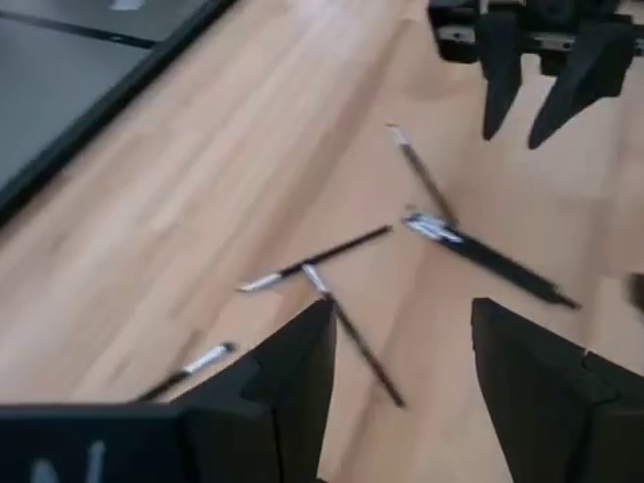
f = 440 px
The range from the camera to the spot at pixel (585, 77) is 25 cm.
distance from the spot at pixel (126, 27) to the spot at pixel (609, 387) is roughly 276 cm
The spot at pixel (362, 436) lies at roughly 29 cm from the camera.
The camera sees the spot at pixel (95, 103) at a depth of 52 cm.
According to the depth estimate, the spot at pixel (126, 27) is 236 cm from the camera.
